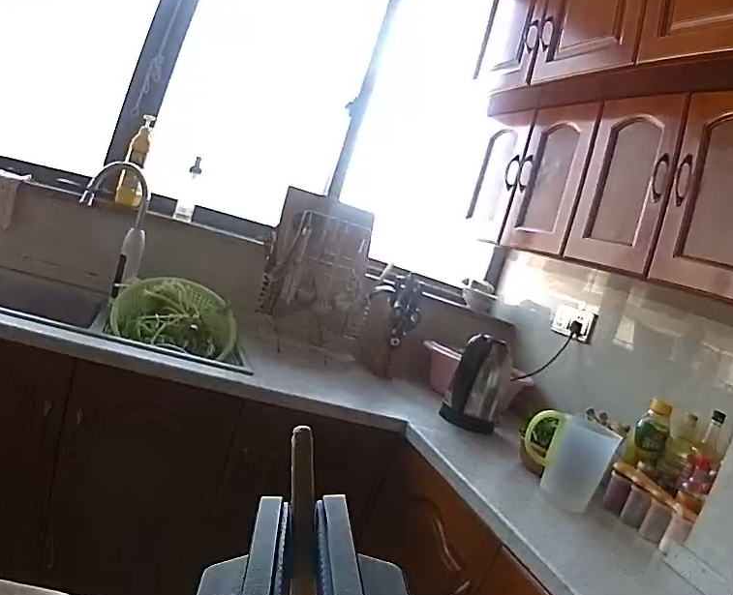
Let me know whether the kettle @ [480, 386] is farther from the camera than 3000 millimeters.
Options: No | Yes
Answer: No
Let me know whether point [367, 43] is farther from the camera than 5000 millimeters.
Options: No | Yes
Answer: No
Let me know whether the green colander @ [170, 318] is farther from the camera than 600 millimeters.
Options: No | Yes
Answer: Yes
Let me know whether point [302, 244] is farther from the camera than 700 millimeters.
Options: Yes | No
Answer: Yes
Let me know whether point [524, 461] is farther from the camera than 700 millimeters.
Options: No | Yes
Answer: Yes
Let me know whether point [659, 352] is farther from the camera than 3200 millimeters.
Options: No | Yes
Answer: No
